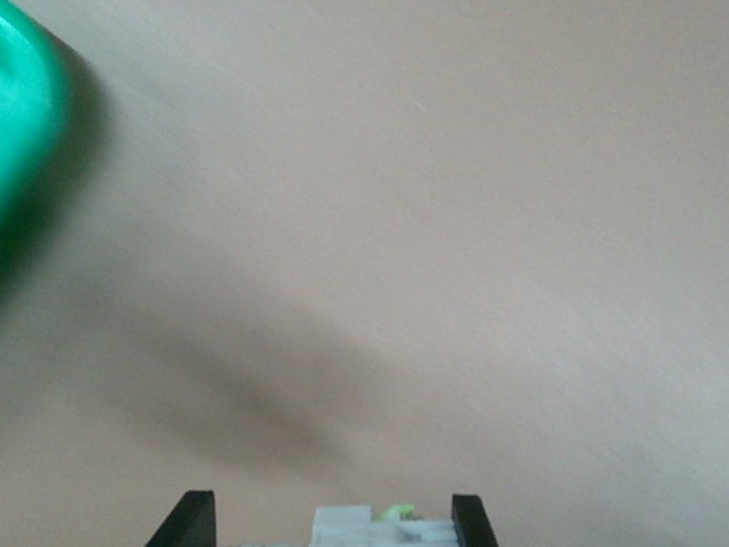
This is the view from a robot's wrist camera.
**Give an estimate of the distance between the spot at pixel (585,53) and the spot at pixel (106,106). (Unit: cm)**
17

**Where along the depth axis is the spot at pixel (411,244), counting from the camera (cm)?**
23

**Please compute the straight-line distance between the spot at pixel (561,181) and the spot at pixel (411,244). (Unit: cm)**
6

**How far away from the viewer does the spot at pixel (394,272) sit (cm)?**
23

